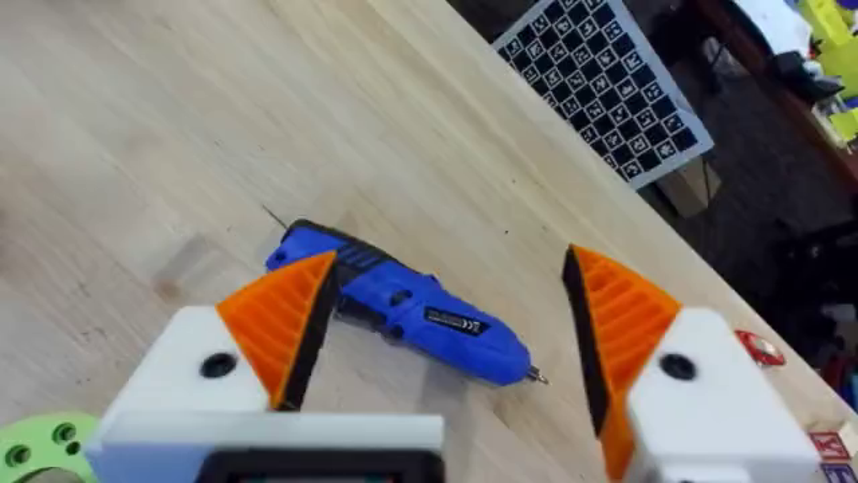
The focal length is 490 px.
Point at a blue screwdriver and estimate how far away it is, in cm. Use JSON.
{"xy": [404, 306], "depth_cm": 33.9}
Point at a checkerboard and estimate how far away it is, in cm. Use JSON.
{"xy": [603, 81], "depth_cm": 141.3}
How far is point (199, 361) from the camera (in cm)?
15.1
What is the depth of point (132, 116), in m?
0.343
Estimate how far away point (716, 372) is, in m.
0.143
